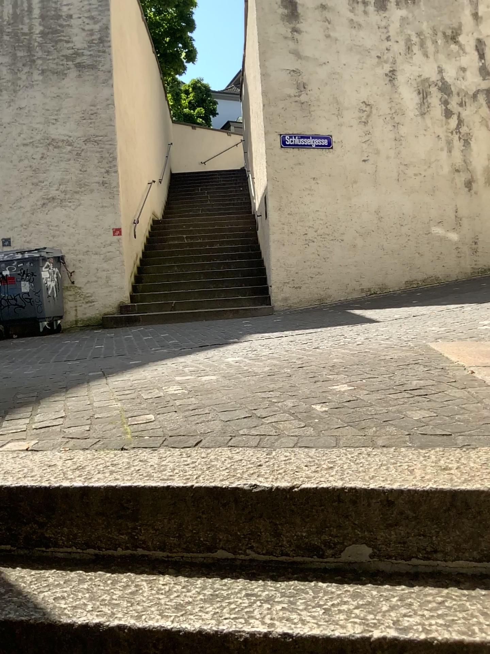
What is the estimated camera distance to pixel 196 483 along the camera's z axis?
1.32 metres

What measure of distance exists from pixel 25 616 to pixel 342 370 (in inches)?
73.1

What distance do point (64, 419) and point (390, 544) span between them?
4.26 feet

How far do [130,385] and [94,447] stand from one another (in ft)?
3.02

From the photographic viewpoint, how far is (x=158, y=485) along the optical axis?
1.33m

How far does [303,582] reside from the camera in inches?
46.8

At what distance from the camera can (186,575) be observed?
4.14 ft

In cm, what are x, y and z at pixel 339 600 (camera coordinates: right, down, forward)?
(19, 56, 111)

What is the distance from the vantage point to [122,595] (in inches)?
46.6

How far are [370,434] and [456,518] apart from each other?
45 centimetres

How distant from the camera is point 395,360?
2.92 meters

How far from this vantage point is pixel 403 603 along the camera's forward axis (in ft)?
3.57

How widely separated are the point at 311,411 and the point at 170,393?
708mm

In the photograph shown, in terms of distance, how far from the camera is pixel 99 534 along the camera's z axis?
138 cm

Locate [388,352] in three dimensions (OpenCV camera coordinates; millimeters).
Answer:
(838, 162, 3215)

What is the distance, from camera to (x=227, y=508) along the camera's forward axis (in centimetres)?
130

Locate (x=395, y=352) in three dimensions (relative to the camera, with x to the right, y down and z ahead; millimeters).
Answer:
(876, 161, 3191)

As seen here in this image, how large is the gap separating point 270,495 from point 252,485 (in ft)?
0.16
